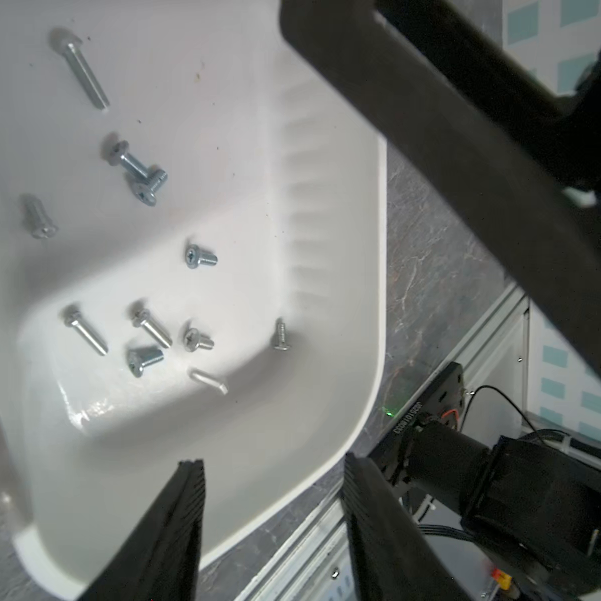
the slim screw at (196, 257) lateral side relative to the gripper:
left
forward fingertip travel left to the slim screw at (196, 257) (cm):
10
